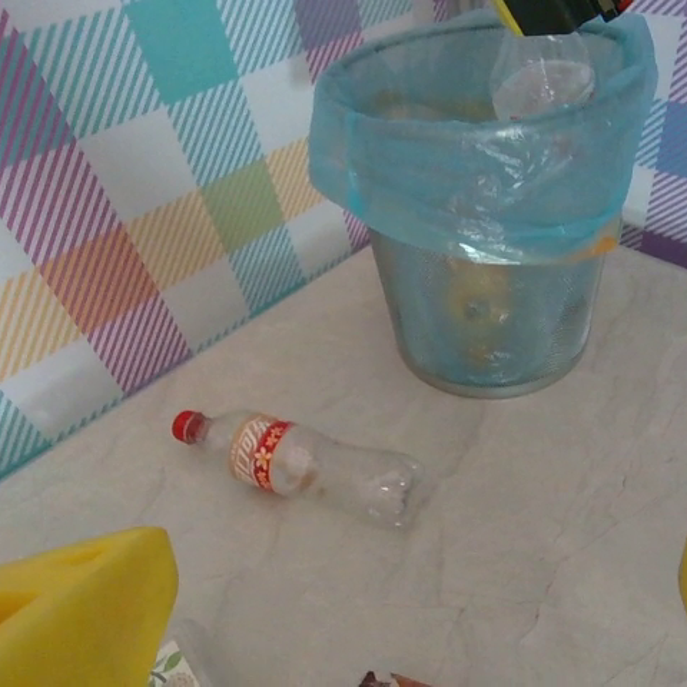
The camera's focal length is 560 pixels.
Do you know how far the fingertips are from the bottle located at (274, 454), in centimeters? 39.9 cm
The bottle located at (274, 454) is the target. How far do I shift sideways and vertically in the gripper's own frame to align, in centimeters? 12.4 cm to the left, 21.4 cm down
